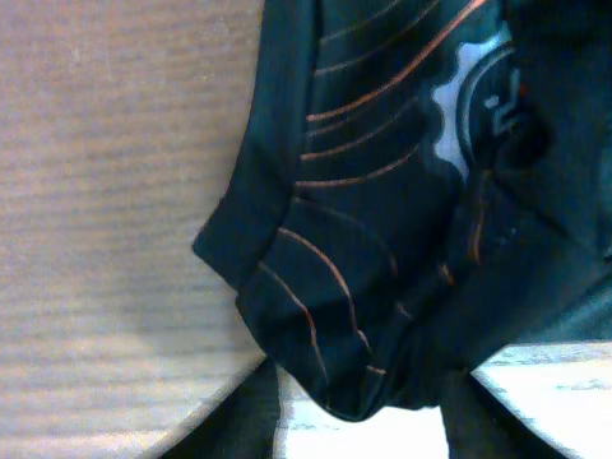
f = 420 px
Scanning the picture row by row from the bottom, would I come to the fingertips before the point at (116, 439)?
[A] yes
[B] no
[B]
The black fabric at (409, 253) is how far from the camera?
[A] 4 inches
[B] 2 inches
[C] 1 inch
[A]
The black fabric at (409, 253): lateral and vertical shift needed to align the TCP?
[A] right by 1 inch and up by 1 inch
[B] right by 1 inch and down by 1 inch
[A]
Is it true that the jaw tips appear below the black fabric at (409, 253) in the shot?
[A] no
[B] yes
[B]
